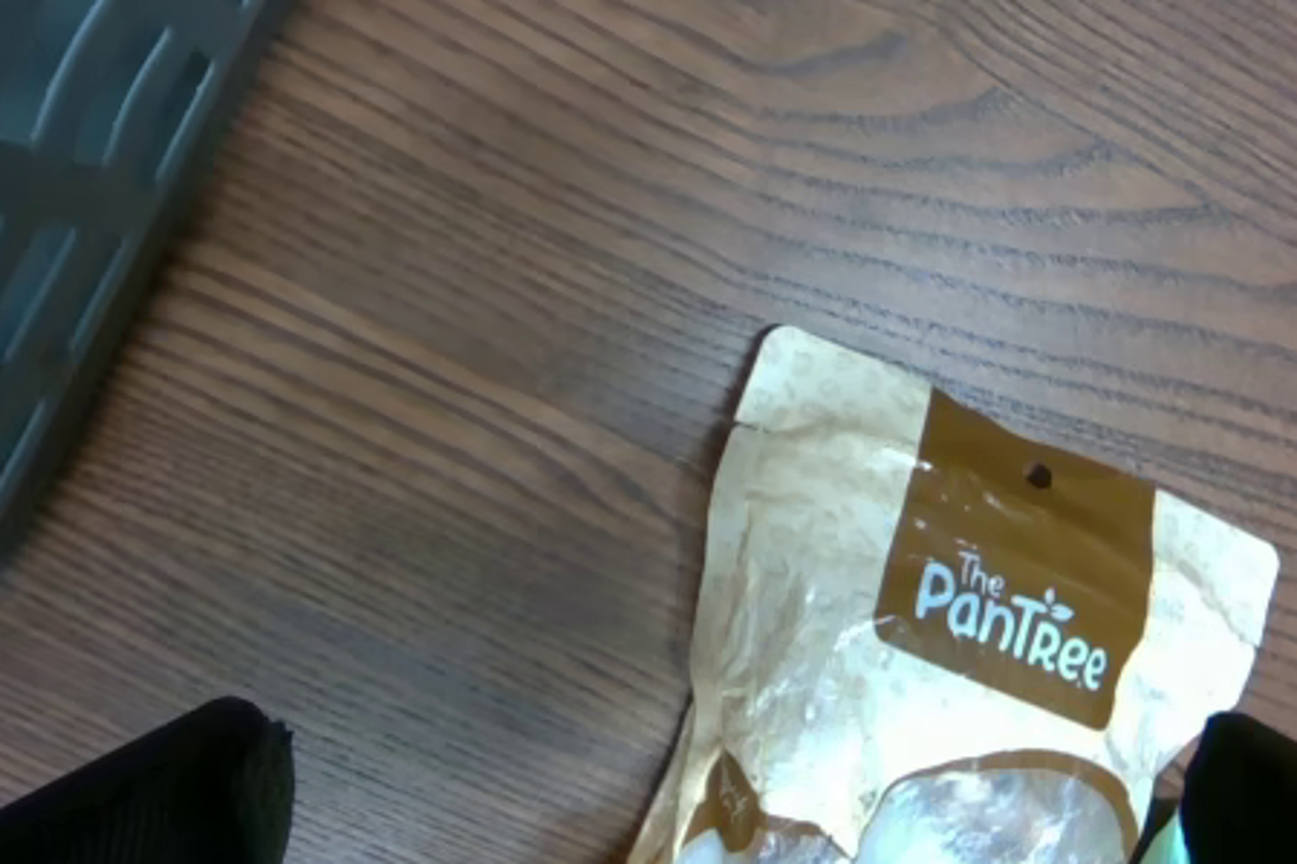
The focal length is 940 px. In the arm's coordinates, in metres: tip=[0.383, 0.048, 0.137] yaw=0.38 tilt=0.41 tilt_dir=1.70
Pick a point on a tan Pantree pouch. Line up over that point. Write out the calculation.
Tan Pantree pouch: at (983, 614)
Spot straight below the gripper: (659, 524)
Offset right in the picture ≈ 0.073 m
Offset up in the picture ≈ -0.016 m
Picture right, in the arm's axes = (cos(yaw), sin(yaw)) = (cos(0.38), sin(0.38)) = (0.929, 0.371)
Picture up, in the arm's axes = (-sin(yaw), cos(yaw)) = (-0.371, 0.929)
Move = offset right × picture right + offset up × picture up = 0.073 × (0.929, 0.371) + (-0.016) × (-0.371, 0.929) = (0.074, 0.012) m
Target = tip + move = (0.383, 0.048) + (0.074, 0.012) = (0.457, 0.060) m
Length of the move = √(0.074² + 0.012²) = 0.075 m
Lined up before the move (within 0.02 m)? 0.075 ≥ 0.02, so no
